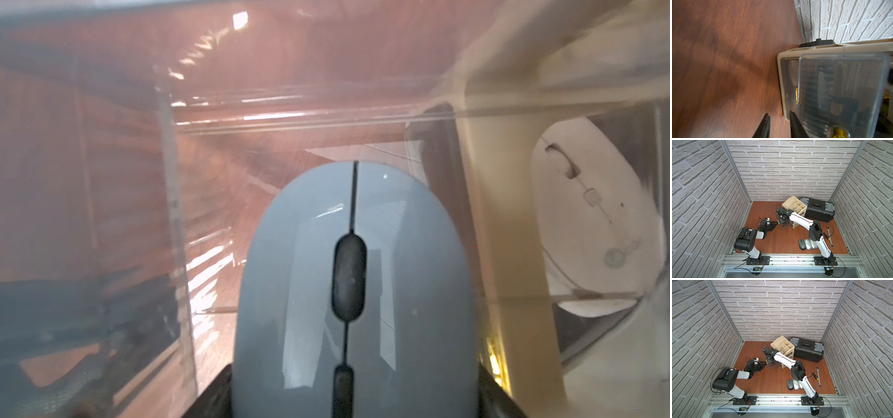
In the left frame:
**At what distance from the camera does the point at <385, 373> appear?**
74 mm

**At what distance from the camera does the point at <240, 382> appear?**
82 mm

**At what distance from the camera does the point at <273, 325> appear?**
80 mm

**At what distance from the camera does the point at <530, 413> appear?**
144 mm

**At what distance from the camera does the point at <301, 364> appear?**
77 mm

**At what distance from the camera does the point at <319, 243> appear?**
81 mm

